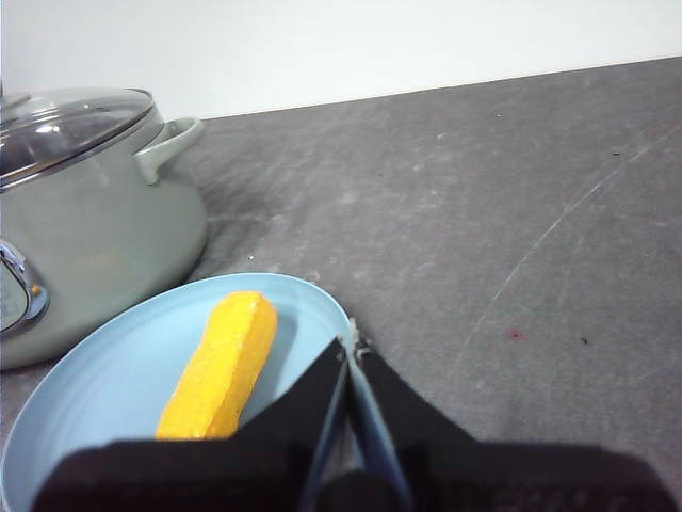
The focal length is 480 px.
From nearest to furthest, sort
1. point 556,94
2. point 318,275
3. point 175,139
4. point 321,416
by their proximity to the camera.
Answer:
point 321,416, point 175,139, point 318,275, point 556,94

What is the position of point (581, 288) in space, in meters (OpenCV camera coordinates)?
(0.149, 0.022, 0.311)

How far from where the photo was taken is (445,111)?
641 mm

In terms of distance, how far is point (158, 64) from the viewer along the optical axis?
0.804 meters

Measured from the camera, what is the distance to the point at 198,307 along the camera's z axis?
1.160ft

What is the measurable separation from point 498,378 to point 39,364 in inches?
12.49

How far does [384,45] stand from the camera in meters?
0.714

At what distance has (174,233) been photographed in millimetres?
374

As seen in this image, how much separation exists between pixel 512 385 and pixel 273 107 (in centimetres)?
67.2

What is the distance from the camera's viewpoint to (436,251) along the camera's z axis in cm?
37.8

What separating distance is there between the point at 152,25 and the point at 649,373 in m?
0.813

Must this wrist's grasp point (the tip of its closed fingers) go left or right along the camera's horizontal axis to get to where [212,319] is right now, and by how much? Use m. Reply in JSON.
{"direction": "left", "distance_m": 0.085}

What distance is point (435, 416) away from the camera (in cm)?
8.7

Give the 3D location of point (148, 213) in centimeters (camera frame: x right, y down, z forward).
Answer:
(-14.5, -2.9, 34.9)

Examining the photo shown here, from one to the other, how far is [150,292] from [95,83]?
2.166ft

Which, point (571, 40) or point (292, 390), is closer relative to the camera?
point (292, 390)

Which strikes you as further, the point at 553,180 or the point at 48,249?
the point at 553,180

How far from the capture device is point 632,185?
15.74 inches

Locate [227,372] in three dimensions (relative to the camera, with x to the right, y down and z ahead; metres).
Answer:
(-0.065, 0.063, 0.257)

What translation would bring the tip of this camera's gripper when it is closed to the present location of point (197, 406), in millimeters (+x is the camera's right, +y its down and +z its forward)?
(-75, 50, 106)

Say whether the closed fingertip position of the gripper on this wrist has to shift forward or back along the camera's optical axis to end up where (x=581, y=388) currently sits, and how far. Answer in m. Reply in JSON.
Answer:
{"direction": "forward", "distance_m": 0.116}

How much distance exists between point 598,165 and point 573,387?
262 millimetres

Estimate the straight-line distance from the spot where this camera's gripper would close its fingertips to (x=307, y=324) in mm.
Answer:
195

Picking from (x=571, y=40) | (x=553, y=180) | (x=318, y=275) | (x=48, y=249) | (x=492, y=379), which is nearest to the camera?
(x=492, y=379)

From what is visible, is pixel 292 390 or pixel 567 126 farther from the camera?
pixel 567 126

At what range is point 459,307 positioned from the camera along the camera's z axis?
31.8cm

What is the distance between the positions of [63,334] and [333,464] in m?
0.293
